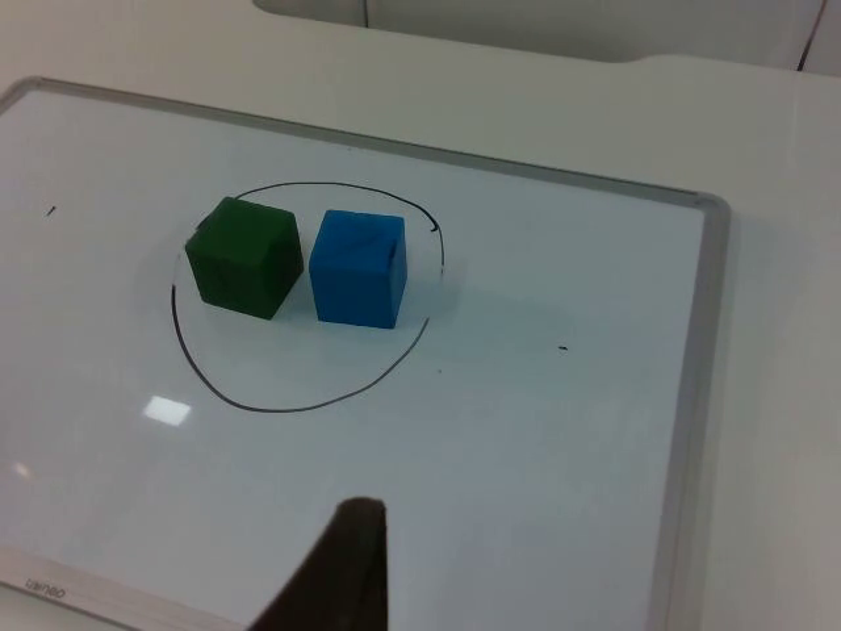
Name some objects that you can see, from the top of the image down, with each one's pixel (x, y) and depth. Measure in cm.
- green cube: [245, 257], 46.5 cm
- blue cube: [358, 270], 45.6 cm
- whiteboard: [532, 405], 45.2 cm

